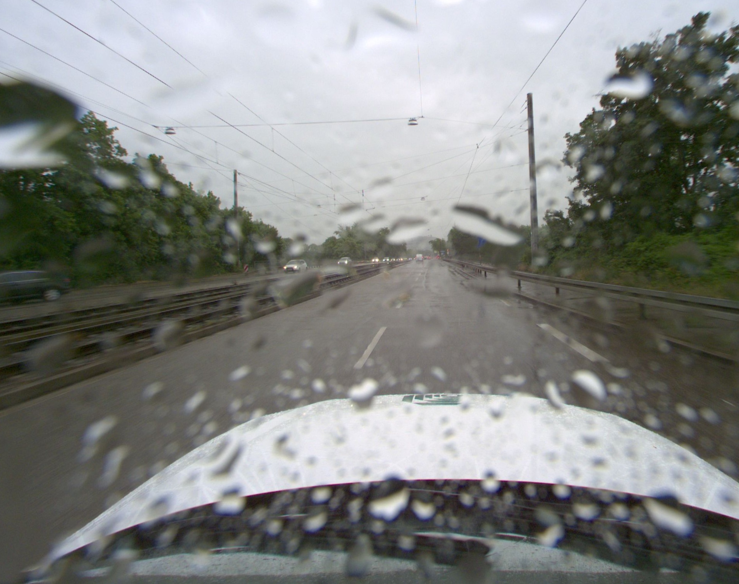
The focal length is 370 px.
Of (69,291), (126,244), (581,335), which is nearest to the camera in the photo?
(581,335)

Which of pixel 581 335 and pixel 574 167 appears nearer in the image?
pixel 581 335

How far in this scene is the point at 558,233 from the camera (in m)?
21.0

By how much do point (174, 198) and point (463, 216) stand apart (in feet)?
90.0

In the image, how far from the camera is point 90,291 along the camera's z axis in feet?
80.4

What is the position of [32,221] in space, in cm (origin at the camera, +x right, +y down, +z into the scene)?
(-1882, -420, 2433)

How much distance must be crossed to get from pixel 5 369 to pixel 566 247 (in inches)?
885

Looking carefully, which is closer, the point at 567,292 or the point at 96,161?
the point at 567,292

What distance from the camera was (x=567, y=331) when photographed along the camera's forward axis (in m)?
6.80

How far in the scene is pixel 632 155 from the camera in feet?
39.9

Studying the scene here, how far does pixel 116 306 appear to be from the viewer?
1340 cm

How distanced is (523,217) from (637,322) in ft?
66.4

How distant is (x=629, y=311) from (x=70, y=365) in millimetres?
10076

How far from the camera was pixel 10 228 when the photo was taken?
23.1 m

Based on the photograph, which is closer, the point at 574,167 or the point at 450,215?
the point at 574,167

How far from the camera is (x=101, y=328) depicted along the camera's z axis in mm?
8921

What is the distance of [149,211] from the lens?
102 feet

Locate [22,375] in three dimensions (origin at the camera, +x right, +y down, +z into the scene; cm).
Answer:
(-407, 94, 536)

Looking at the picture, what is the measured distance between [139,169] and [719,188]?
38.2 metres

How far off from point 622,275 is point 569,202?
11414mm

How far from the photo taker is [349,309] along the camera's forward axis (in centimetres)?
1098

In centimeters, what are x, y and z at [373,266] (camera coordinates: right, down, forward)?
(84, -336, 4814)

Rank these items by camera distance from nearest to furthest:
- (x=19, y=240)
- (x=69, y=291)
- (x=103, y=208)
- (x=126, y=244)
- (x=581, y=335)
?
(x=581, y=335) → (x=69, y=291) → (x=19, y=240) → (x=103, y=208) → (x=126, y=244)
